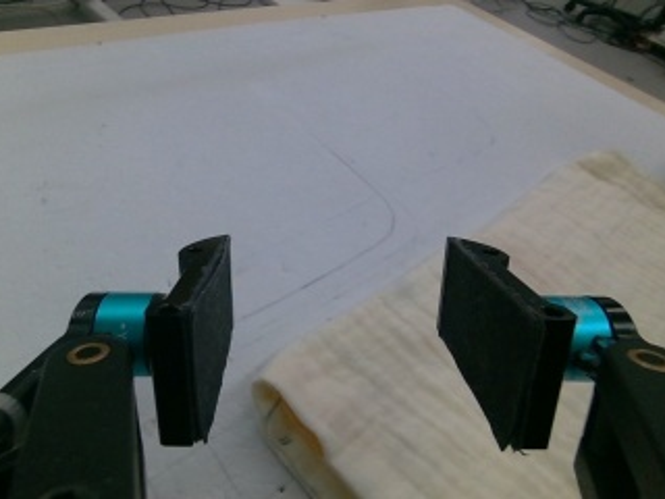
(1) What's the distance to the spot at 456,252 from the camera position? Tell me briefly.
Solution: Close to 9.9 cm.
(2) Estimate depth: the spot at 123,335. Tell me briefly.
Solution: About 7.2 cm.
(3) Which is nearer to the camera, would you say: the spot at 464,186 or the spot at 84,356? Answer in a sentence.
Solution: The spot at 84,356 sits closer.
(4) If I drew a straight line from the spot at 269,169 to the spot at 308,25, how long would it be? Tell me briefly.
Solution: Roughly 20.8 cm.
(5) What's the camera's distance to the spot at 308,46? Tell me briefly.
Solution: 35.3 cm, roughly.
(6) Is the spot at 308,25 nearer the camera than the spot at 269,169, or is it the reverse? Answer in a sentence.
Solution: That would be the spot at 269,169.
